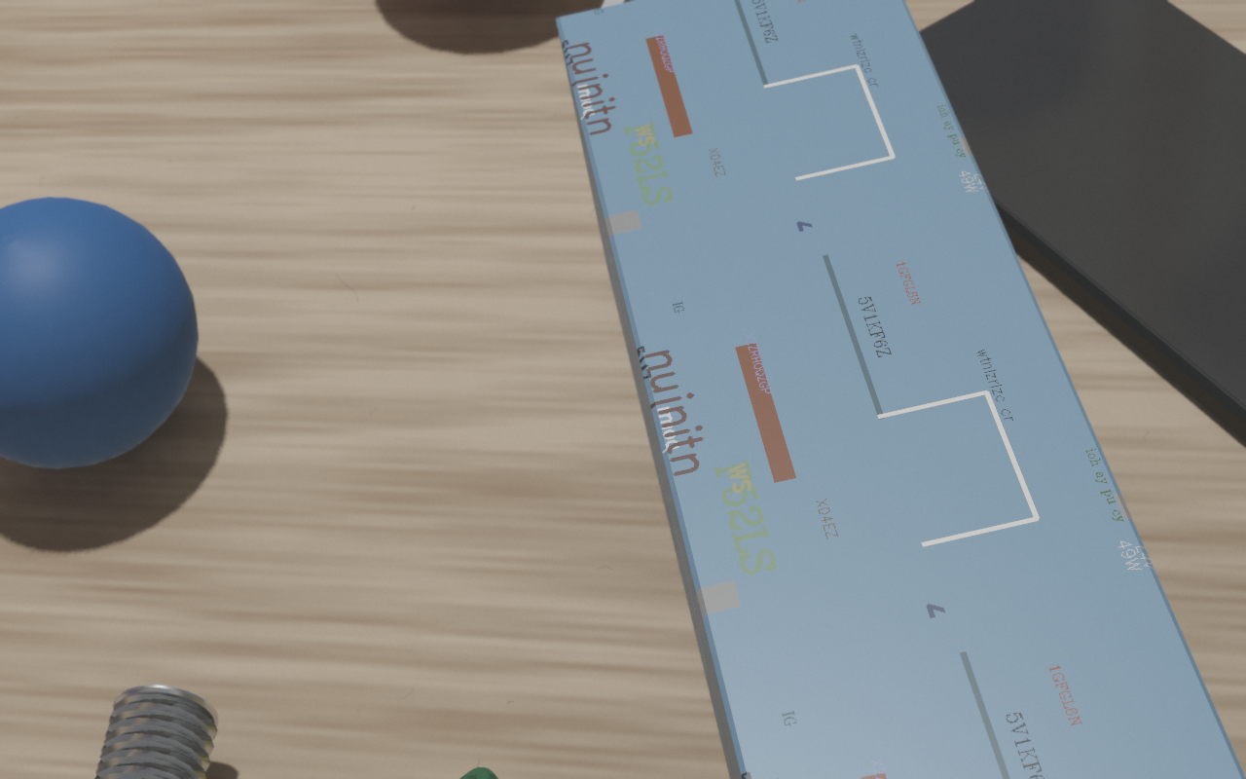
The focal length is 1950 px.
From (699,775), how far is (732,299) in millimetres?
89

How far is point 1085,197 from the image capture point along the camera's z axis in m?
0.422

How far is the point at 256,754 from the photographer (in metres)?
0.370

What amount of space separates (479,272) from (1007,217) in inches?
4.66

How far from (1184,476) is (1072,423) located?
0.294ft

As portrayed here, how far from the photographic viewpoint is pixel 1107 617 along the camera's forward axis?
280mm

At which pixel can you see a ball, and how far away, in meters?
(88,333), 0.384 meters

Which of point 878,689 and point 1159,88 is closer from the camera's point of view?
point 878,689

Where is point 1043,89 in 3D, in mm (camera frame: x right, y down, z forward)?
(96, -69, 445)

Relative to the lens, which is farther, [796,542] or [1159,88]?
[1159,88]

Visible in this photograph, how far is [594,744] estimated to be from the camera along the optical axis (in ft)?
1.187

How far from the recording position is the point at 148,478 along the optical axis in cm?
41.8

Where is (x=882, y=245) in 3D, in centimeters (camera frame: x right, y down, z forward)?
(4.4, -2.4, 33.2)

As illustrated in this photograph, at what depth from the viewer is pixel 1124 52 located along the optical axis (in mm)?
450

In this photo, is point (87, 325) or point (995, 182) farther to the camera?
point (995, 182)

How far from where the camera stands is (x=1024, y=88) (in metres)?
0.446

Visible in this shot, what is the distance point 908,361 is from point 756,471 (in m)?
0.032

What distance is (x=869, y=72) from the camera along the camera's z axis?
1.183 ft
